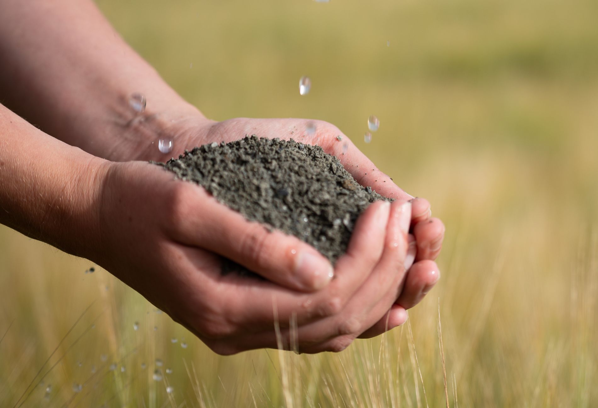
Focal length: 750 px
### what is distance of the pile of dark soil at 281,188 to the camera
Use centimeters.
39 cm

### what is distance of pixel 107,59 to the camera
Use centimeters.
54 cm

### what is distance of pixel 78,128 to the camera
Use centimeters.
53 cm

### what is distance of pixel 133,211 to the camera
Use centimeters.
36 cm

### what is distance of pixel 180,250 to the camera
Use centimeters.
35 cm

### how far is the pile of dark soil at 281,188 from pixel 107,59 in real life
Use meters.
0.22 m

